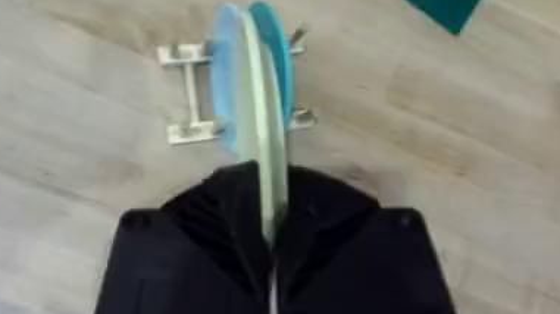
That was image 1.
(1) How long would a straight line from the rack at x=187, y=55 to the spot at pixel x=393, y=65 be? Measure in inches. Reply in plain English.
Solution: Just about 7.6 in.
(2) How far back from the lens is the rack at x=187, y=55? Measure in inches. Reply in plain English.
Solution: 17.7 in.
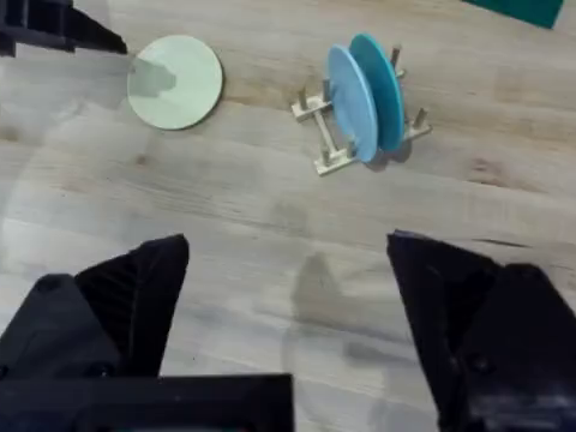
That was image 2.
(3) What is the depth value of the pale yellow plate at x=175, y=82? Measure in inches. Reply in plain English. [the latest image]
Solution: 20.2 in.
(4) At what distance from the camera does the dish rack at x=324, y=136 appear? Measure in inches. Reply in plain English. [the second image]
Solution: Roughly 18.8 in from the viewpoint.
